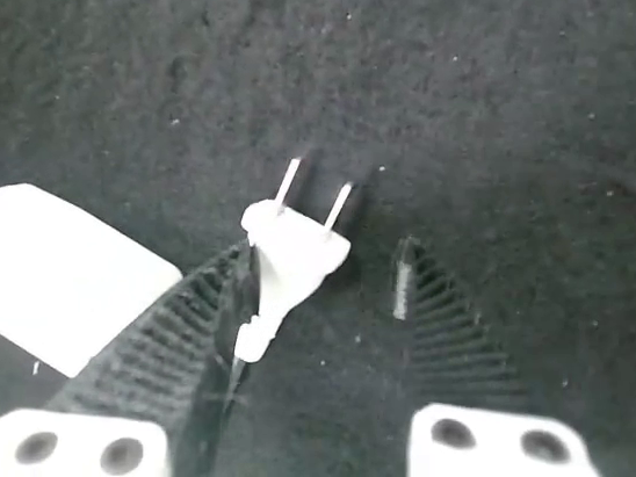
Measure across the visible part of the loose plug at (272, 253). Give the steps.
Physical size ≈ 2.3 cm
Endpoints: (241, 226), (315, 290)
Size in the image = √((315 - 241)² + (290 - 226)²) = 98 px
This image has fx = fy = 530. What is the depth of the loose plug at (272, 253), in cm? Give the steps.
Distance from the camera = focal length × physical size / size in the image = 530 × 2.3 / 98 = 12.4 cm
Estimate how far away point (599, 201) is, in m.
0.11
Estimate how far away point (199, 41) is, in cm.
11.9
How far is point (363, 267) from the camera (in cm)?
12.3
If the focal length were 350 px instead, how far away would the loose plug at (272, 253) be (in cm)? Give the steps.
Distance from the camera = focal length × physical size / size in the image = 350 × 2.3 / 98 = 8.2 cm
